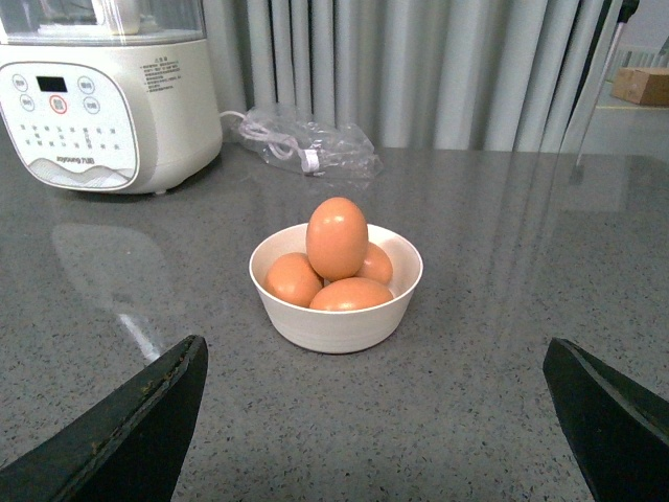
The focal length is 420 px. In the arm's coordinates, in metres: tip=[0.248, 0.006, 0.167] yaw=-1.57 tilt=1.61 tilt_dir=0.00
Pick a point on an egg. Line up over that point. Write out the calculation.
Egg: at (338, 235)
Going straight down, the gripper lands: below the picture
Error right in the picture ~ -0.008 m
Error up in the picture ~ 0.161 m
Picture right, in the arm's axes = (cos(yaw), sin(yaw)) = (cos(-1.57), sin(-1.57)) = (0.001, -1.000)
Picture up, in the arm's axes = (-sin(yaw), cos(yaw)) = (1.000, 0.001)
Move = error right * picture right + error up * picture up = -0.008 * (0.001, -1.000) + 0.161 * (1.000, 0.001) = (0.161, 0.008) m
Goal = tip + move = (0.248, 0.006) + (0.161, 0.008) = (0.409, 0.014) m
Length of the move = sqrt(0.161**2 + 0.008**2) = 0.161 m
Lined up already (within 0.02 m)? 0.161 >= 0.02, so no
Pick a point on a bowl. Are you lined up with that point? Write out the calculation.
Bowl: at (349, 332)
Going straight down, the gripper lands: below the picture
Error right in the picture ~ -0.003 m
Error up in the picture ~ 0.121 m
Picture right, in the arm's axes = (cos(yaw), sin(yaw)) = (cos(-1.57), sin(-1.57)) = (0.001, -1.000)
Picture up, in the arm's axes = (-sin(yaw), cos(yaw)) = (1.000, 0.001)
Move = error right * picture right + error up * picture up = -0.003 * (0.001, -1.000) + 0.121 * (1.000, 0.001) = (0.121, 0.003) m
Goal = tip + move = (0.248, 0.006) + (0.121, 0.003) = (0.369, 0.009) m
Length of the move = sqrt(0.121**2 + 0.003**2) = 0.121 m
Lined up (within 0.02 m)? 0.121 >= 0.02, so no
